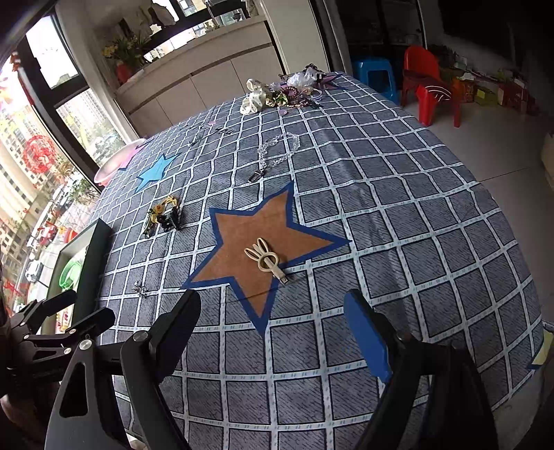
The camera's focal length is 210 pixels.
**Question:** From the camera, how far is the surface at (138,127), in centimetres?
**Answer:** The range from the camera to the surface at (138,127) is 120.6 cm.

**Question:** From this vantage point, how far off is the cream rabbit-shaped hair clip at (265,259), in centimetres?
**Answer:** Seen from the camera, the cream rabbit-shaped hair clip at (265,259) lies at a depth of 18.6 cm.

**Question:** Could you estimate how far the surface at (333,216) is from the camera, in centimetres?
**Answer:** Seen from the camera, the surface at (333,216) lies at a depth of 19.2 cm.

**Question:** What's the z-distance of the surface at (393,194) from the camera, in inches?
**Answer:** The camera sees the surface at (393,194) at a depth of 7.3 in.

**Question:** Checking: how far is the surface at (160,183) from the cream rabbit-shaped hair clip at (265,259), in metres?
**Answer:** The direct distance between the surface at (160,183) and the cream rabbit-shaped hair clip at (265,259) works out to 0.276 m.

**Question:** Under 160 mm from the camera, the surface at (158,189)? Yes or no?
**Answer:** No.

